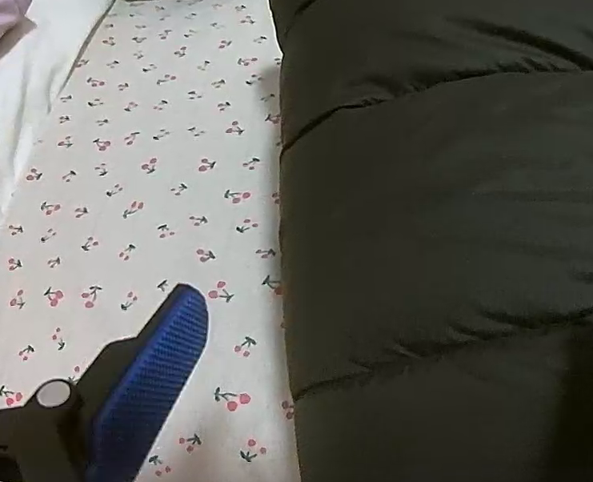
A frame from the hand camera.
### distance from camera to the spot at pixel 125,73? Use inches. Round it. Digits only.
18

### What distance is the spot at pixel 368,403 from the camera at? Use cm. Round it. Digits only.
13

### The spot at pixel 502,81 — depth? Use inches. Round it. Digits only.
6

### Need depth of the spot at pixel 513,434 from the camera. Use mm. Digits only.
109

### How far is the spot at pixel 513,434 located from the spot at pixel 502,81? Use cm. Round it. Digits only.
12

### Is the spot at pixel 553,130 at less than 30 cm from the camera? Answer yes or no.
Yes.

